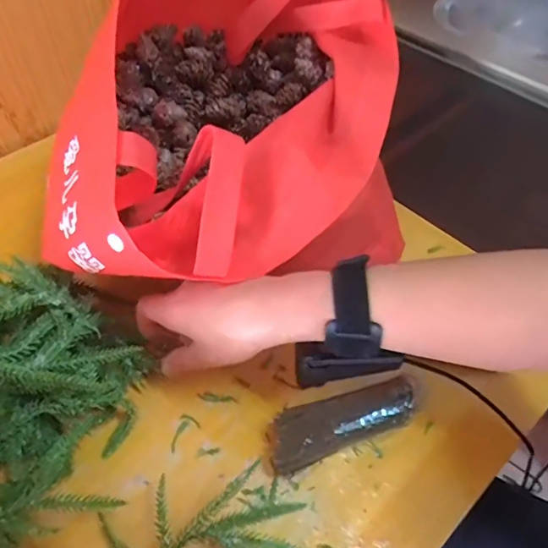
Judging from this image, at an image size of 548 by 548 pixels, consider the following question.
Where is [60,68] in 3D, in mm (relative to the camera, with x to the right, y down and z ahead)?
(-249, -240, 593)

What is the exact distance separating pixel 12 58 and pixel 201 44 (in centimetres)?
20.8

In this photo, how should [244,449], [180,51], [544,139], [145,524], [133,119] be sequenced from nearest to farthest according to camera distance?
1. [145,524]
2. [244,449]
3. [133,119]
4. [180,51]
5. [544,139]

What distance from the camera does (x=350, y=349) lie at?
326mm

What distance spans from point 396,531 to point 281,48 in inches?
18.14

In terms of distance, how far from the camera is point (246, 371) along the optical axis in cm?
42.5

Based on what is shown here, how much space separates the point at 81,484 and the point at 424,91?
63.6cm

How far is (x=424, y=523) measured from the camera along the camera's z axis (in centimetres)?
35.8

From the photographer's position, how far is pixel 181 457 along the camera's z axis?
381 millimetres

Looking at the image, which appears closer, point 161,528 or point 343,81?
point 161,528

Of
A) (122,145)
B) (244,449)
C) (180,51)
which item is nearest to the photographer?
(122,145)

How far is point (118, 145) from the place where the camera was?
308 millimetres

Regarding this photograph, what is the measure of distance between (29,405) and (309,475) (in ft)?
0.68

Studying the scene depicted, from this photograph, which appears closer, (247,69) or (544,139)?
(247,69)

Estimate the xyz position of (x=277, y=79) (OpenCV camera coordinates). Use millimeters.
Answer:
(4, -196, 512)

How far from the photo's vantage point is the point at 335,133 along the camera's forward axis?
1.335ft

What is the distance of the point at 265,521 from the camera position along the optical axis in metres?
0.35

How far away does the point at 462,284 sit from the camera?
308 millimetres

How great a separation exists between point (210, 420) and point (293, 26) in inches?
15.81

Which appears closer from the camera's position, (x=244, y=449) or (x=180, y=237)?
(x=180, y=237)

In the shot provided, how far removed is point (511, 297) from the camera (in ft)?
0.98

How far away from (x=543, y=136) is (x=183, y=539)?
599 millimetres

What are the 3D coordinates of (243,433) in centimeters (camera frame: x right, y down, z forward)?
(-2.3, 12.3, 39.3)
